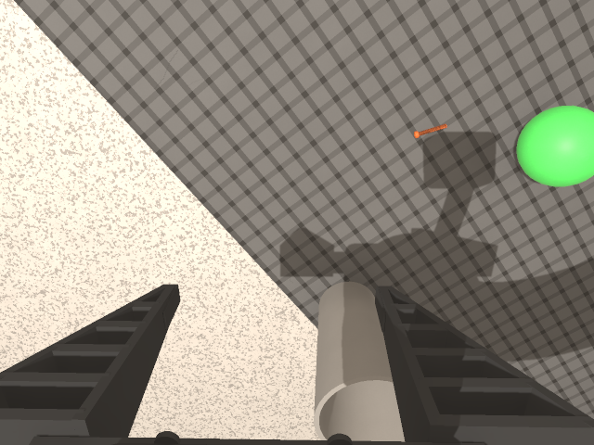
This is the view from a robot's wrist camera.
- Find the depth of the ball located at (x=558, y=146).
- Its depth is about 24.4 centimetres.
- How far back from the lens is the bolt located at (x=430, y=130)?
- Its depth is about 28.1 centimetres.
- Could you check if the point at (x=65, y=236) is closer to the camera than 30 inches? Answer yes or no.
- No.
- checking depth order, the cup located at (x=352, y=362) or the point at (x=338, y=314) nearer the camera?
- The cup located at (x=352, y=362) is the nearer one.
